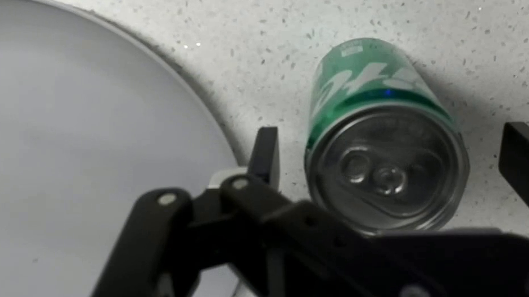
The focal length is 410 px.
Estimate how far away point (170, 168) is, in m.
0.25
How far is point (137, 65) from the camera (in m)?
0.23
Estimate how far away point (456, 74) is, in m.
0.23
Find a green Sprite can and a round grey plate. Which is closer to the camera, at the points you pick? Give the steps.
Green Sprite can: at (388, 164), depth ≈ 13.8 cm
Round grey plate: at (83, 128), depth ≈ 24.2 cm
Compare the depths: 13.8 < 24.2
Closer to the camera: green Sprite can
